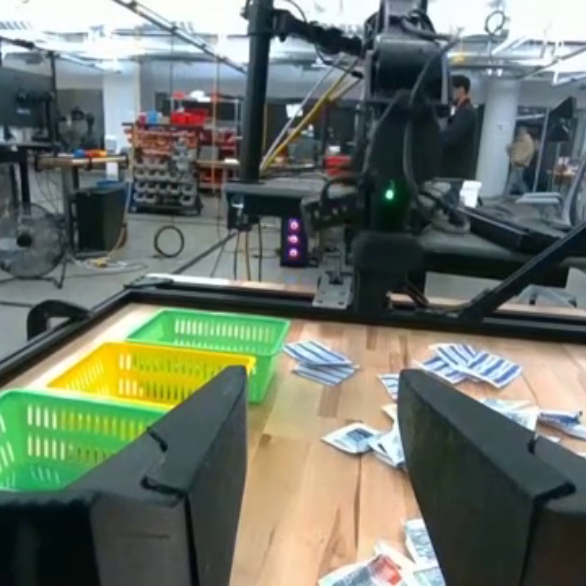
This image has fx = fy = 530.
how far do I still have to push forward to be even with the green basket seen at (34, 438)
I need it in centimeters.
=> ~22.7 cm.
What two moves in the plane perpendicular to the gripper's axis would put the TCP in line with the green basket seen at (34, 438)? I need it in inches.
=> 7.5 in to the left, 6.9 in down.
